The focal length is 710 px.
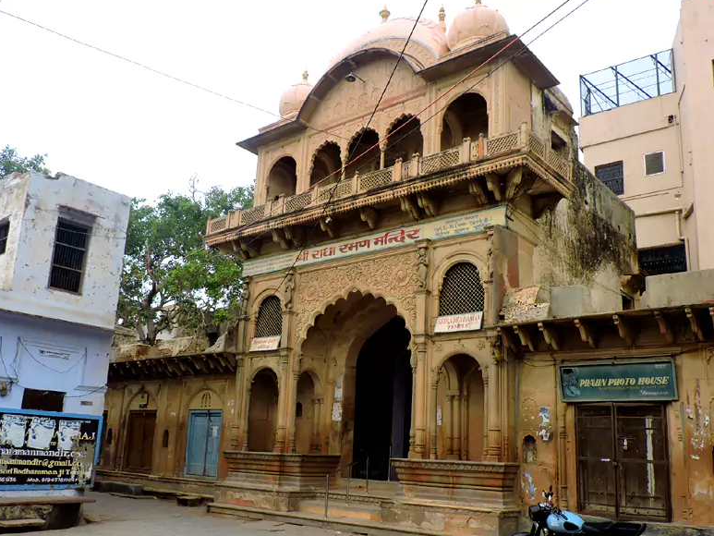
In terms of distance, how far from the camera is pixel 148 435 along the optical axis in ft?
74.2

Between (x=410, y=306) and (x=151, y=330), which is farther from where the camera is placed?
(x=151, y=330)

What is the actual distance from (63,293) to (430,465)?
28.4 feet

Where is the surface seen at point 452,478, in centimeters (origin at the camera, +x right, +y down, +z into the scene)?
(184, 407, 1388)

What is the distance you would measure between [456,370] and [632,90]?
18.0 m

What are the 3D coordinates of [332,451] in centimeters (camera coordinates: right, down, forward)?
(-61, 465, 1812)

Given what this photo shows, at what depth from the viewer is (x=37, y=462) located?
13366 mm

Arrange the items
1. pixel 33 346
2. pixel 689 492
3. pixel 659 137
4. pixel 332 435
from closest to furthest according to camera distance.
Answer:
pixel 689 492, pixel 33 346, pixel 332 435, pixel 659 137

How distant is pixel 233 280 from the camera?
27.1 m

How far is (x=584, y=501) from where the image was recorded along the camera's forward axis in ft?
42.5

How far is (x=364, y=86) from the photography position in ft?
60.5

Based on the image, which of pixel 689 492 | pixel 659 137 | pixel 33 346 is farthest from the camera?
pixel 659 137

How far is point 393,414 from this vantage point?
19.7 metres

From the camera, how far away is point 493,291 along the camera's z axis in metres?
14.4

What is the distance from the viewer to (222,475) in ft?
63.1

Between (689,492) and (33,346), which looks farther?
(33,346)

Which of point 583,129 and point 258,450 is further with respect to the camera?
point 583,129

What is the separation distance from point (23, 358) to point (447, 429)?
9.03 metres

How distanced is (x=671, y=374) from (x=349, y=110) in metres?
10.2

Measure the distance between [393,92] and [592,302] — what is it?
7.29m

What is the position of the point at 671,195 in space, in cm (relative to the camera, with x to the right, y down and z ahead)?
(1131, -262, 2585)

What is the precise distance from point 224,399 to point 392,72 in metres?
9.99

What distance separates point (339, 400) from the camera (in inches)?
729
